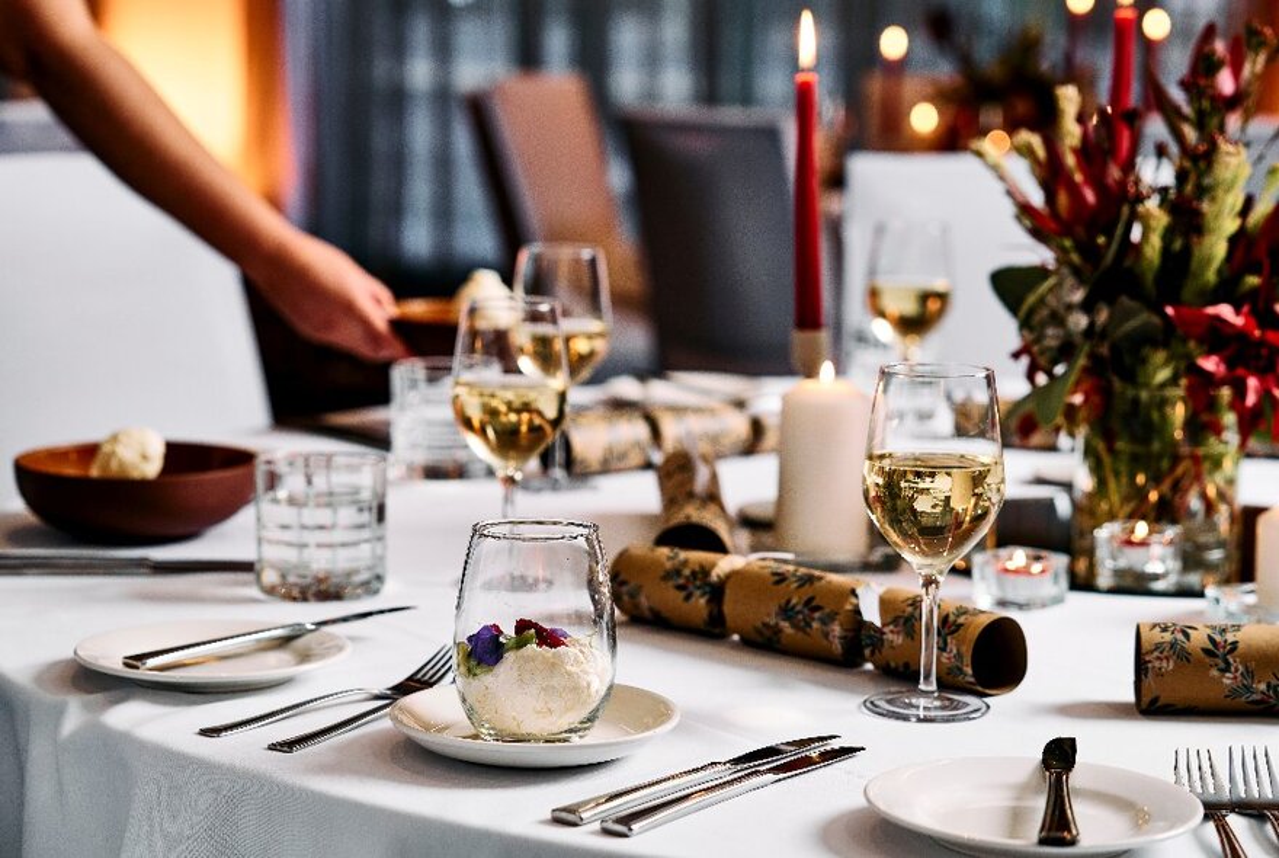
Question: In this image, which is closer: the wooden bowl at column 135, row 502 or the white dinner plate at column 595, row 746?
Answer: the white dinner plate

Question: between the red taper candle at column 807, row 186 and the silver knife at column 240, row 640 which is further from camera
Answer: the red taper candle

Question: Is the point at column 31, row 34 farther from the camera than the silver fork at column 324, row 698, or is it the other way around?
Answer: the point at column 31, row 34

